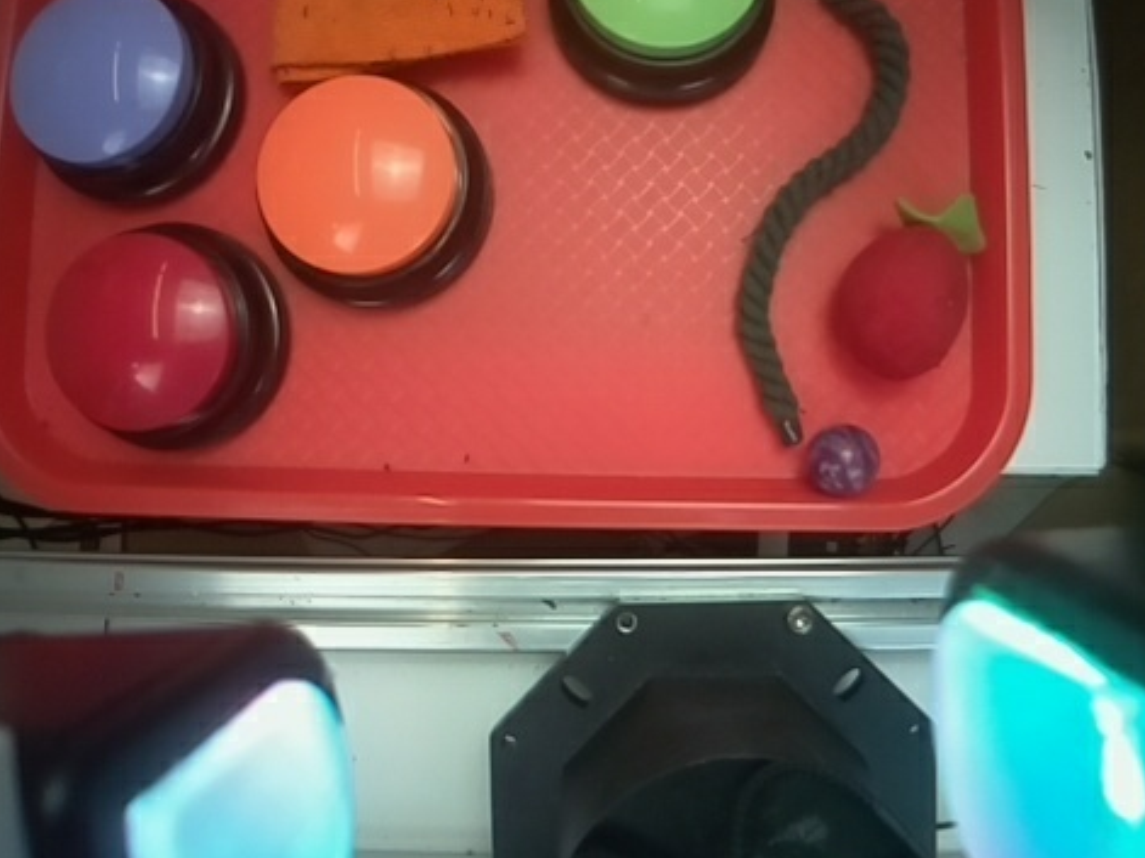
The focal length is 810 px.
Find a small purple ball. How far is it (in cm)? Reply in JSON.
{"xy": [844, 463], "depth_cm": 28.1}
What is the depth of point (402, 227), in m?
0.269
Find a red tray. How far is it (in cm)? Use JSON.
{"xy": [516, 448], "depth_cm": 29.4}
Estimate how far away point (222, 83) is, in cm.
28.8
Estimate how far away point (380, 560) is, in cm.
28.6
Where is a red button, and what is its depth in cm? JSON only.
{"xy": [149, 329], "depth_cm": 26.2}
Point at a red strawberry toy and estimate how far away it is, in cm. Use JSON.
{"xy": [907, 295], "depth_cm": 26.9}
